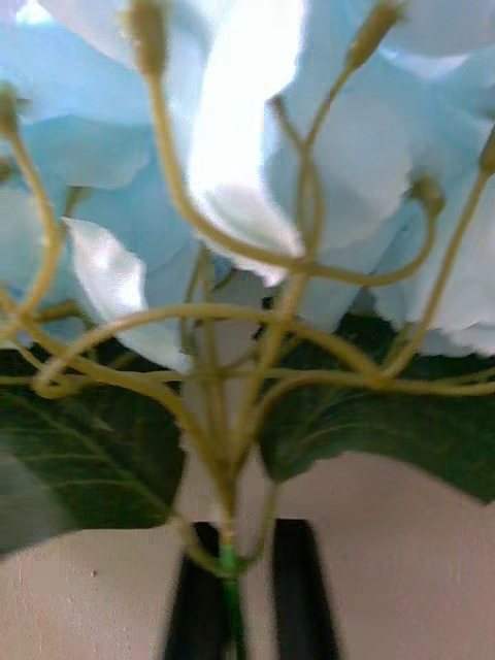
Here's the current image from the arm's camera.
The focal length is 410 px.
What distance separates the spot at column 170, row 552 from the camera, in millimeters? 112 millimeters.
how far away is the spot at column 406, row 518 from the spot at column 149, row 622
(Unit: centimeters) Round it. 8 centimeters.
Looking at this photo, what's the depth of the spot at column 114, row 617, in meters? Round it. 0.11 meters.
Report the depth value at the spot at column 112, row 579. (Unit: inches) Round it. 4 inches.
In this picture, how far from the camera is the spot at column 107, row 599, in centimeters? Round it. 11 centimeters.
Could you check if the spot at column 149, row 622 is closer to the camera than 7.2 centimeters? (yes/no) No.
